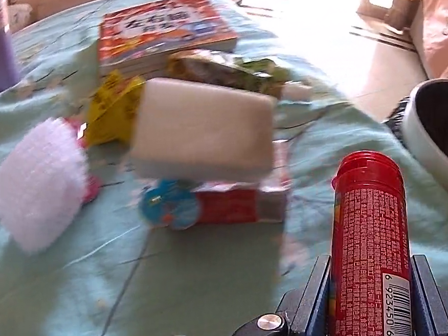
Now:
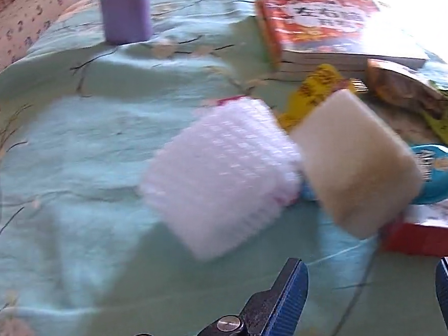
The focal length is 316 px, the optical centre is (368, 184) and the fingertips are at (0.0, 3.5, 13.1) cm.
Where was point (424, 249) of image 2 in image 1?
[197, 218]
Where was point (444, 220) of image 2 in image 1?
[208, 186]
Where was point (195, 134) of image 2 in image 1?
[12, 157]
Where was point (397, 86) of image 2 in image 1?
[195, 70]
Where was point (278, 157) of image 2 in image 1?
[65, 162]
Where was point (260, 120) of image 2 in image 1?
[55, 134]
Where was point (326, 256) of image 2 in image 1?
[113, 238]
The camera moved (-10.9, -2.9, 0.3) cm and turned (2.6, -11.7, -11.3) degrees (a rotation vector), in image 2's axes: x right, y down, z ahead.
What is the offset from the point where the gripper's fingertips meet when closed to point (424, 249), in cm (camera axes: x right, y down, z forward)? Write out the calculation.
In image 1: (197, 218)
Lens distortion: too large to triangulate
Estimated depth ≈ 18.9 cm
Right of the camera = (x − centre x) × depth ÷ focal length = (424 − 368) × 18.9 ÷ 316 = 3.3 cm
Down from the camera = (y − centre y) × depth ÷ focal length = (249 − 184) × 18.9 ÷ 316 = 3.9 cm
From the fingertips = (right, down, depth) − fingertips = (3.3, 3.9, 18.9) − (0.0, 3.5, 13.1) = (3.3, 0.4, 5.8) cm
Is that point where the fingertips would close? no
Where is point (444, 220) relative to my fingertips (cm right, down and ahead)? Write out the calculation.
In image 1: (208, 186)
Lens distortion: too large to triangulate
Estimated depth ≈ 18.1 cm
Right of the camera ≈ 4.5 cm
Down from the camera ≈ 2.1 cm
From the fingertips = (right, down, depth) − fingertips = (4.5, 2.1, 18.1) − (0.0, 3.5, 13.1) = (4.5, -1.4, 5.0) cm
Is that point where the fingertips would close? no
